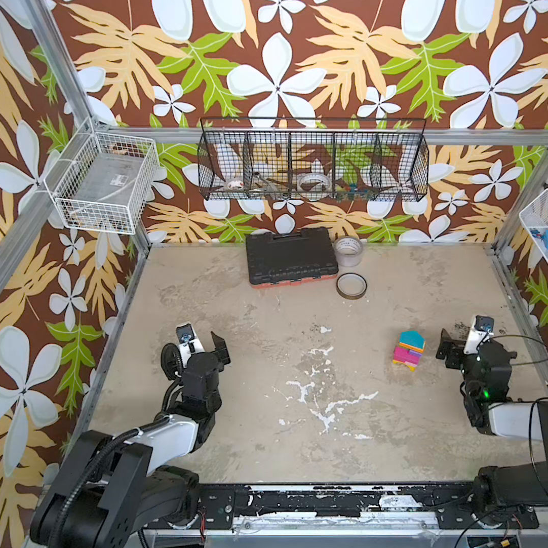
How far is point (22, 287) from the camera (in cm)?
71.6
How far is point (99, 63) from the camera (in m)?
0.830
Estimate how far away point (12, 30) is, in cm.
70.2
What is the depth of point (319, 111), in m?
0.916
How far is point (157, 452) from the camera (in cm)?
52.7
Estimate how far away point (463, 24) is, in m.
0.767
